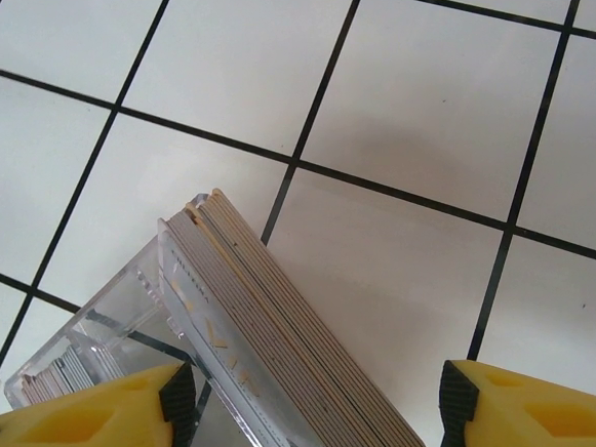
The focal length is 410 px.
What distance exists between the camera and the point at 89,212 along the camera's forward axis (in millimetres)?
201

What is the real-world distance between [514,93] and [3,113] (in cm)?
26.1

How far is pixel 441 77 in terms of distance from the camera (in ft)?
0.626

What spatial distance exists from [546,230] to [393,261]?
0.066 metres

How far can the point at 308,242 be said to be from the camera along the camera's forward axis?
7.18 inches

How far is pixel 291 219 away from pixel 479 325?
0.092m

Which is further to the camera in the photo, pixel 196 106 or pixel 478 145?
pixel 196 106

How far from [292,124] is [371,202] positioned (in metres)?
0.054

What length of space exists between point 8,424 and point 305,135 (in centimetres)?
15.7

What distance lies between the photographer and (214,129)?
20.2 centimetres

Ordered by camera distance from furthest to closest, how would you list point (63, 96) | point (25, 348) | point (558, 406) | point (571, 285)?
point (63, 96), point (25, 348), point (571, 285), point (558, 406)

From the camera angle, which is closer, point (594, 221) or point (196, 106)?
point (594, 221)

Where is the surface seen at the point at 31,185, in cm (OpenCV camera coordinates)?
(-13.7, -2.0, 21.0)

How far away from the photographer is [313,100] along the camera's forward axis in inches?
7.78

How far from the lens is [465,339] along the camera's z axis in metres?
0.164

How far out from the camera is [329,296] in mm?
176

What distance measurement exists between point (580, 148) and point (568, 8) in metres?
0.070

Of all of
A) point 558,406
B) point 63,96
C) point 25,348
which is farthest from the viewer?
point 63,96

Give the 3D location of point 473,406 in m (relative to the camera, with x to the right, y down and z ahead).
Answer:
(0.033, 0.034, 0.074)

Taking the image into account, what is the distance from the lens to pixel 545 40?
18.7cm

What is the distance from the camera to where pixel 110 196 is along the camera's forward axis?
202 millimetres

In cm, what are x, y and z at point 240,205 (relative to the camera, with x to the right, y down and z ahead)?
(-2.7, -0.8, 19.1)

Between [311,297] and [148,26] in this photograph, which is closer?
[311,297]
